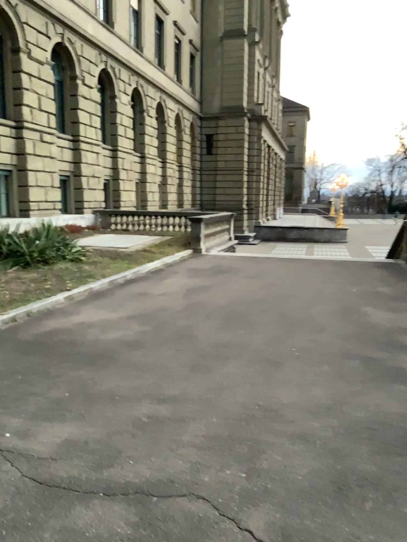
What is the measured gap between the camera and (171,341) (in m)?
4.92

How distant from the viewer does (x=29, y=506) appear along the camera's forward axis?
2.26 metres

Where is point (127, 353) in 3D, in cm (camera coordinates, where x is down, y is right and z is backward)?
(88, -75, -446)

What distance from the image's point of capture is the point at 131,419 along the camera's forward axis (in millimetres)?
3166

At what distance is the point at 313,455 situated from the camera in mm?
2826

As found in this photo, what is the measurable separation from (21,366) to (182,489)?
2.25 meters

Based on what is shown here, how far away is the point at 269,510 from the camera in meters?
2.31

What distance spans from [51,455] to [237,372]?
6.21 feet

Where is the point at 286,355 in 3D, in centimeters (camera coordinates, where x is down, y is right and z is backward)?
(93, 86, -463)

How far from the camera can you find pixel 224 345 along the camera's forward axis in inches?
192

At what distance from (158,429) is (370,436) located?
57.0 inches

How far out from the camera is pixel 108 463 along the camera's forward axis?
2639 mm

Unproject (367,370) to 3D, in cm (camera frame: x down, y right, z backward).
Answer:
(100, 155, -428)

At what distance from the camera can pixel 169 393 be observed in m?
3.61

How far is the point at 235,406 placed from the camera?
3451mm

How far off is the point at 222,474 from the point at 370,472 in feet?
2.92
